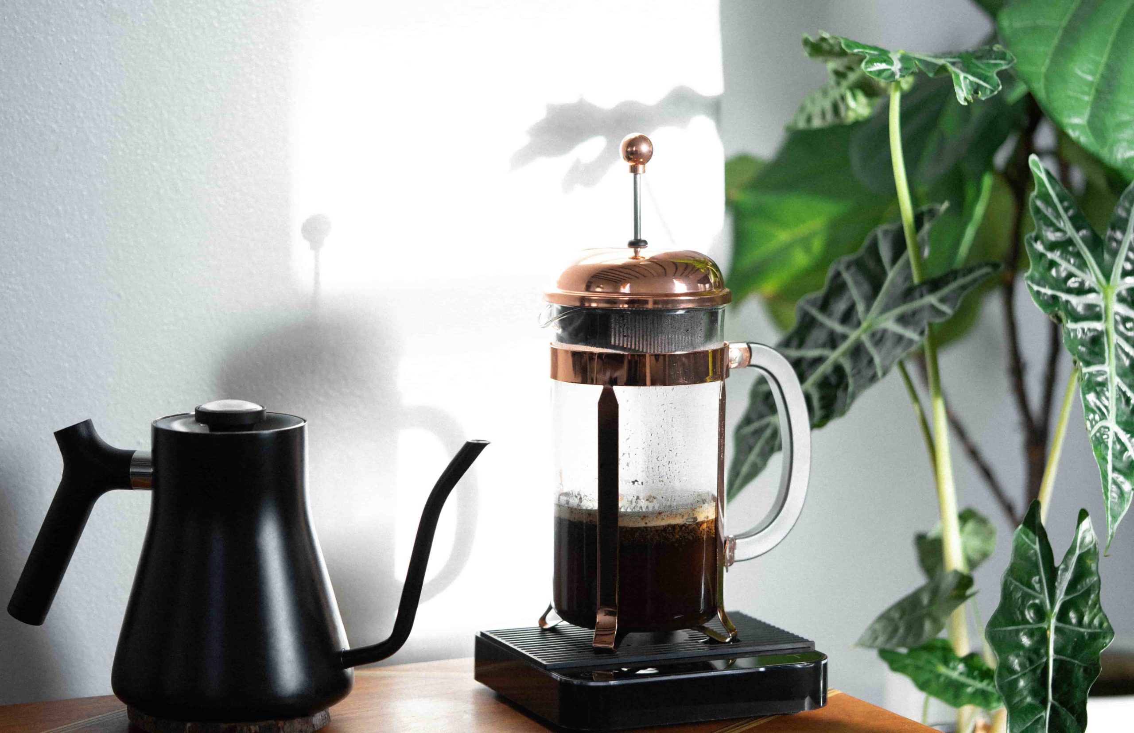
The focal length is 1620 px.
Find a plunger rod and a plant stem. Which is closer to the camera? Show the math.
Plunger rod: pixel (638, 167), depth ≈ 98.4 cm
Plant stem: pixel (934, 386), depth ≈ 124.5 cm
Compare the depths: 98.4 < 124.5
Answer: plunger rod
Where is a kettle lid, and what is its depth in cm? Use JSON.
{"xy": [229, 419], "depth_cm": 89.8}
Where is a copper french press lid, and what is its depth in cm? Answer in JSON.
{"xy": [640, 265], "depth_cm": 93.9}
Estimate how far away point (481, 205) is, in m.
1.084
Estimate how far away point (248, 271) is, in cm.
102.4
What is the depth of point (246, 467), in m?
0.888
